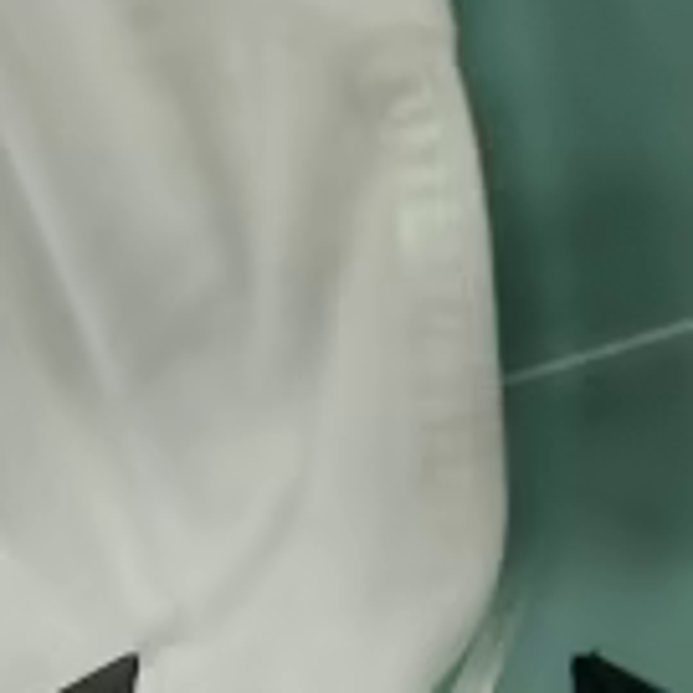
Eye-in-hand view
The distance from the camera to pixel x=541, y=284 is 0.18 meters.
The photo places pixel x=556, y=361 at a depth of 0.18 meters.
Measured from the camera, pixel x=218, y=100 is 0.19 meters away.
